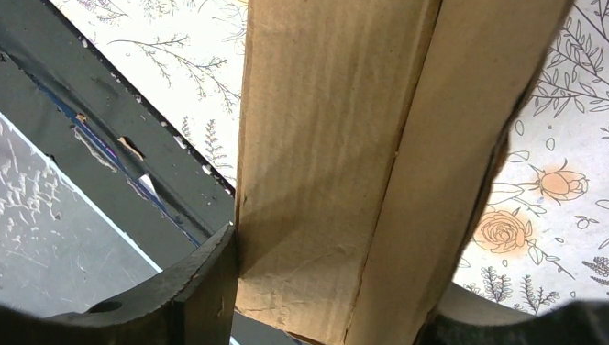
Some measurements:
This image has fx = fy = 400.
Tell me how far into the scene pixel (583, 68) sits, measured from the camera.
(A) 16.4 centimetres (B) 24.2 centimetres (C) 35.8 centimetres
(A) 16.4 centimetres

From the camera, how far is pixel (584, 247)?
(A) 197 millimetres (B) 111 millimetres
(A) 197 millimetres

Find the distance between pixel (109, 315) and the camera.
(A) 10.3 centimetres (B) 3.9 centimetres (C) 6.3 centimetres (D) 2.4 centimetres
(C) 6.3 centimetres

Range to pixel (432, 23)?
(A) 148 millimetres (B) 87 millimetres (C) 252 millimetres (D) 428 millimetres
(B) 87 millimetres

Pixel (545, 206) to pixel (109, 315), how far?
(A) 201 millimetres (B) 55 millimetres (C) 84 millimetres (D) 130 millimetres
(A) 201 millimetres

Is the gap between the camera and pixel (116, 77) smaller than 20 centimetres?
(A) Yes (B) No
(B) No

